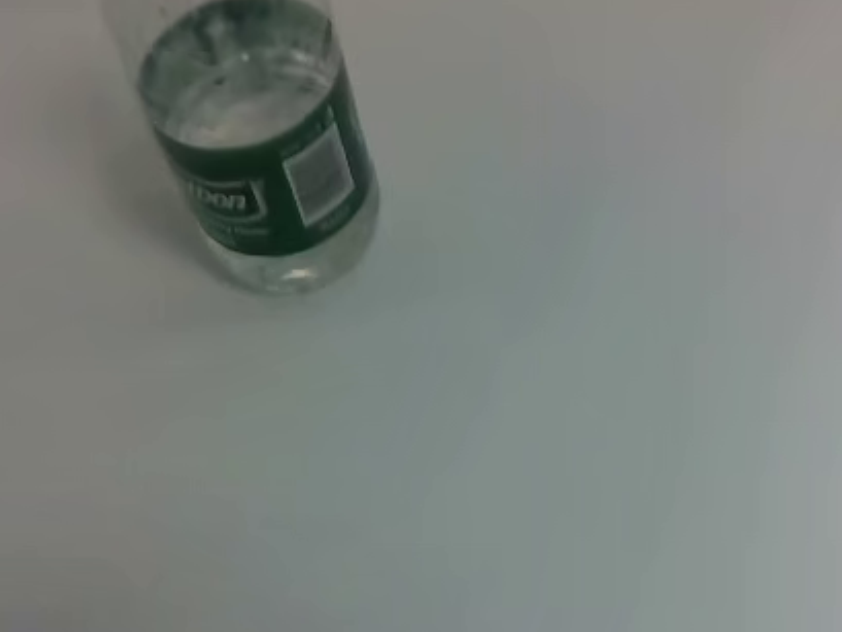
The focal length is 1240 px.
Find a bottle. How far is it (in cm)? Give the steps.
Pixel: (225, 40)
Edge pixels: (155, 132), (348, 80)
Size in pixels = √((348 - 155)² + (132 - 80)²) = 200 px
True size ≈ 5.7 cm
Depth = focal length · true size / size in pixels = 1240 · 5.7 / 200 = 35.3 cm
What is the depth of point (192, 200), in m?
0.38
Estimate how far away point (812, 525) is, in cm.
35.5
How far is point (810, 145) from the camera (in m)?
0.42
